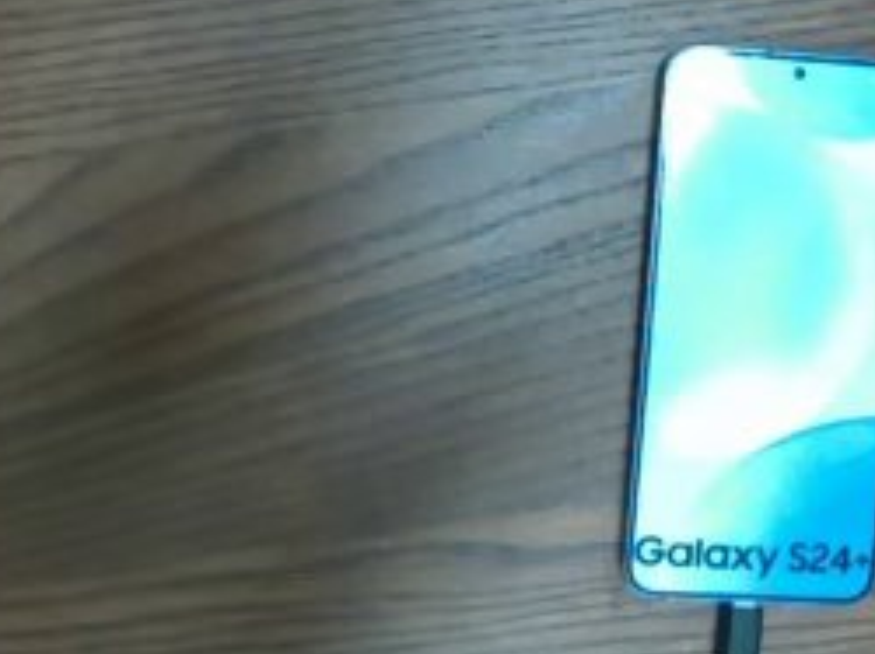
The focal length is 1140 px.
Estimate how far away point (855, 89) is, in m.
0.32
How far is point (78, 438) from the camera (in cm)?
32.5
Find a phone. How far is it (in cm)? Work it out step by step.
Location: (785, 127)
Endpoints: (751, 599), (796, 55)
Apparent size = sqrt((796 - 751)^2 + (599 - 55)^2) = 546 px
True size: about 15.7 cm
Depth = focal length * true size / apparent size = 1140 * 15.7 / 546 = 32.8 cm
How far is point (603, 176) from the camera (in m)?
0.33
